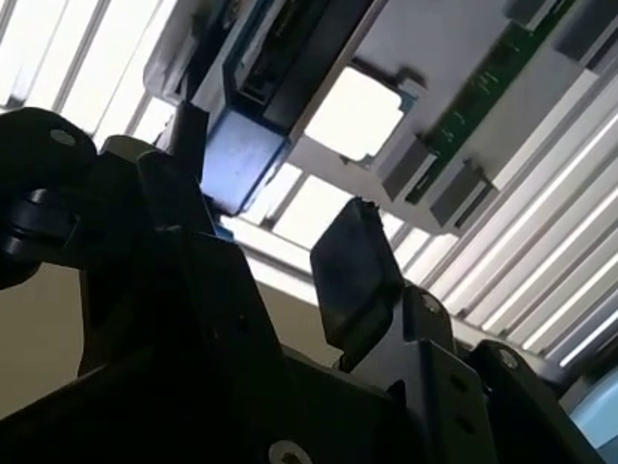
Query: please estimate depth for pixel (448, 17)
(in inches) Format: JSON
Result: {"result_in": 11.7}
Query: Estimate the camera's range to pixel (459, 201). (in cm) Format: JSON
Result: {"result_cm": 33.7}
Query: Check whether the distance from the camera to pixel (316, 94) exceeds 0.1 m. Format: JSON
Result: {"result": true}
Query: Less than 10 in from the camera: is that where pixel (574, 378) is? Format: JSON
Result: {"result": false}
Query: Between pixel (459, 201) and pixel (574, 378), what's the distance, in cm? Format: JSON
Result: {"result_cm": 22.0}
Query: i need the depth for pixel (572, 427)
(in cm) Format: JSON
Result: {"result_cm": 10.7}
